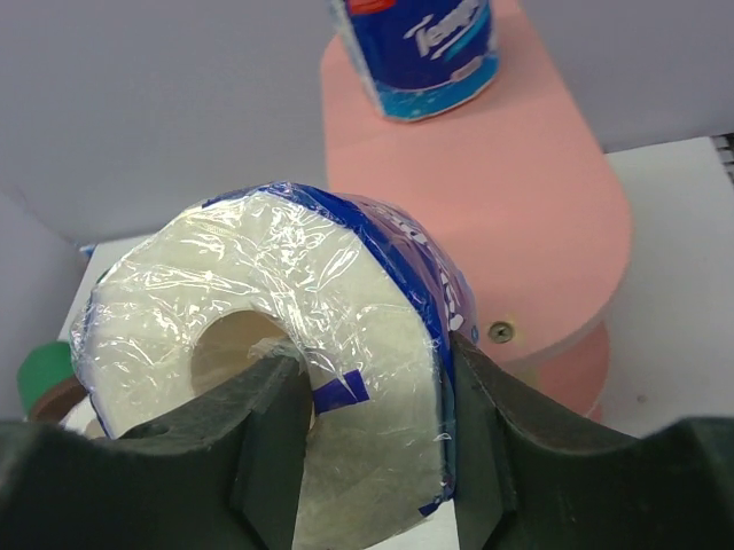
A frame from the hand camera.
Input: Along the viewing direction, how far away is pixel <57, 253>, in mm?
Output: 985 mm
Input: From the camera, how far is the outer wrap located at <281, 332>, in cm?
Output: 13.8 cm
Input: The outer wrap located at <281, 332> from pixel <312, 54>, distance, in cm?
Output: 58.7 cm
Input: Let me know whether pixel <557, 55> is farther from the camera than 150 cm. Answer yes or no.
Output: no
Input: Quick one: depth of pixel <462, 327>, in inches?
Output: 5.8 in
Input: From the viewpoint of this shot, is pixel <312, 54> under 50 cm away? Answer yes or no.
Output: no
